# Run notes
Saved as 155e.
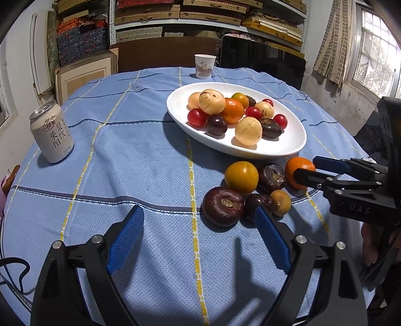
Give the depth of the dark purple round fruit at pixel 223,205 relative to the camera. Depth: 14.1 cm.
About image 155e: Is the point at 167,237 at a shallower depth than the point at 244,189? yes
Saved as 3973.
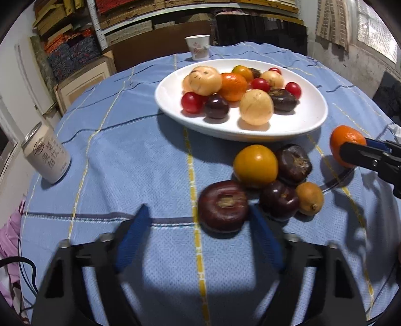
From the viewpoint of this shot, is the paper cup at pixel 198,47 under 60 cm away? yes
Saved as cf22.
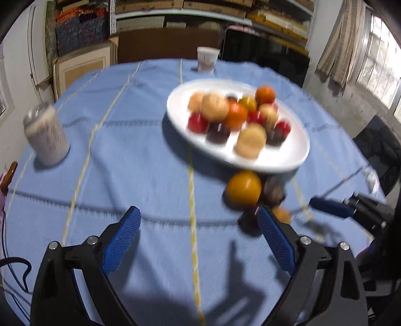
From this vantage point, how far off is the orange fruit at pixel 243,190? Estimated at 15.3 cm.
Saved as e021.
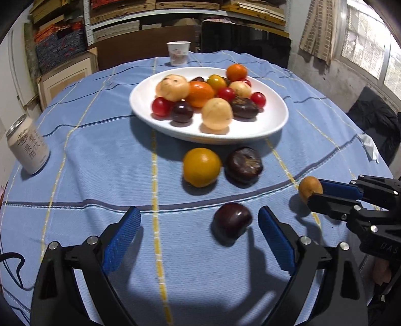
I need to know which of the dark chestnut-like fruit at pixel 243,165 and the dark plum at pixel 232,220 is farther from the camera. Farther: the dark chestnut-like fruit
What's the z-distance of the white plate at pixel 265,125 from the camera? Estimated at 21.5 cm.
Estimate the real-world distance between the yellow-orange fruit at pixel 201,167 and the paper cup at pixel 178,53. Around 43.9 cm.
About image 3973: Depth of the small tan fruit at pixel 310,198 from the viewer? It's about 9.7 cm away.
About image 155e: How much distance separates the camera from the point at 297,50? Estimated at 115.0 cm.
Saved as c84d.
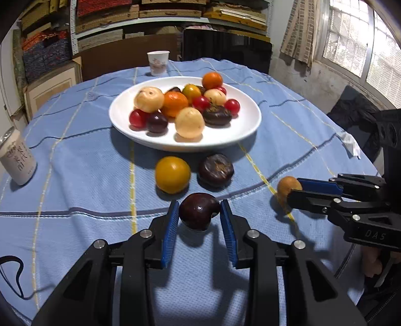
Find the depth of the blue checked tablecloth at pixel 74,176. The blue checked tablecloth at pixel 74,176 sits about 15.7 cm away.
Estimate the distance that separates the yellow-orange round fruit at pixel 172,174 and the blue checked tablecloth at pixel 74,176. Around 14.1 cm, point to point.
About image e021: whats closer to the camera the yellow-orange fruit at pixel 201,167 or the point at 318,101 That would be the yellow-orange fruit at pixel 201,167.
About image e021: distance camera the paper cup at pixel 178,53 That's 39.9 cm.
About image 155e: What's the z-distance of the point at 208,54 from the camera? That's 111.2 cm.
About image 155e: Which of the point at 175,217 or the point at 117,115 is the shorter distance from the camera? The point at 175,217 is nearer.
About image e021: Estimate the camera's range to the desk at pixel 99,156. Maybe 17.6 cm.
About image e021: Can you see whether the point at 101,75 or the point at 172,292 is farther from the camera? The point at 101,75, by depth.
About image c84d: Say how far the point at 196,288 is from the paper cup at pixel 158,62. About 54.5 cm apart.
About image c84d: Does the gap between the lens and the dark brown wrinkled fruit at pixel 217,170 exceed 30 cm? no
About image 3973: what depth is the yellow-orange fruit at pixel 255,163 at The camera is 11.3 cm from the yellow-orange fruit at pixel 255,163.
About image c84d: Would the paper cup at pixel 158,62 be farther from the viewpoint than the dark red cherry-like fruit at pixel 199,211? yes
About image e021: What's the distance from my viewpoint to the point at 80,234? Somewhere near 11.1 cm.
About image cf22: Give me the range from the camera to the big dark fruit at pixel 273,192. Estimated at 16.8 cm.
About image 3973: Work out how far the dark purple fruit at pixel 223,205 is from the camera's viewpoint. About 10.8 cm.
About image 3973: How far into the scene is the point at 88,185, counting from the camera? The point at 88,185 sits about 16.2 cm away.
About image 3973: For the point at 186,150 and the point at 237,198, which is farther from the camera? The point at 186,150 is further.
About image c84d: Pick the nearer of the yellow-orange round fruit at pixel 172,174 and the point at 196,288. The point at 196,288 is in front.
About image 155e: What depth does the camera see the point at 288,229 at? 7.8 cm.
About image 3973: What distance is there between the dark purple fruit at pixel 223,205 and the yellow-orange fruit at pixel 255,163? It's about 3.9 cm.
